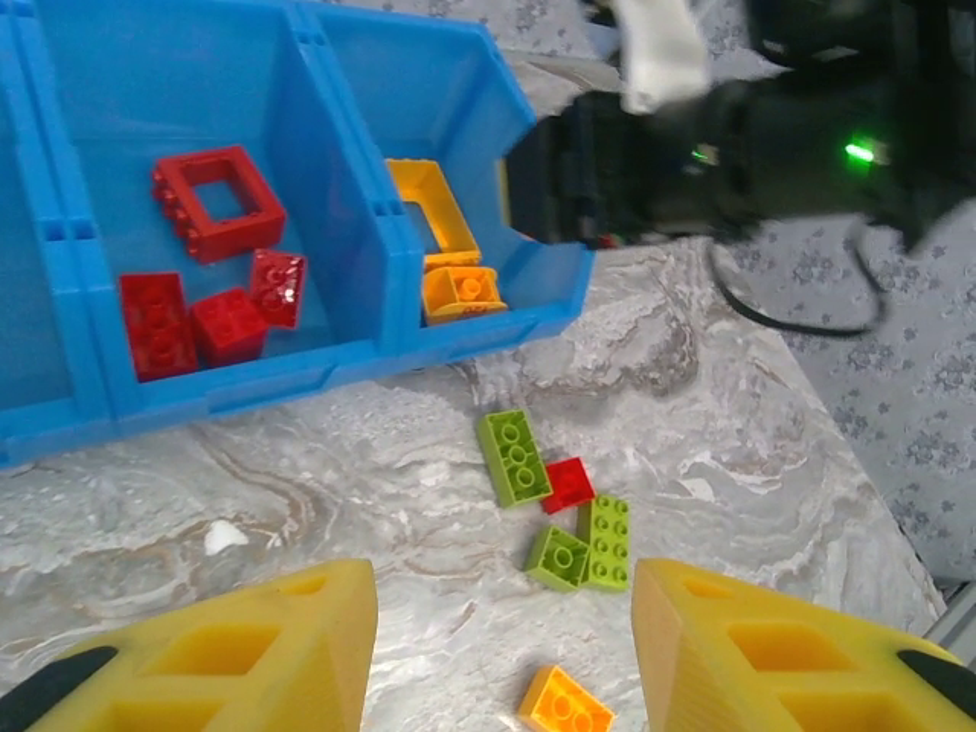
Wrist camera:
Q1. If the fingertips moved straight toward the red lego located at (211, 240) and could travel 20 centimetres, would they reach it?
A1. no

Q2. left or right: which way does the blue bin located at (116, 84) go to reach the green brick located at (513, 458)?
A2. right

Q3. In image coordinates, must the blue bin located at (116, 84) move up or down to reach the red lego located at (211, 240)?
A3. down

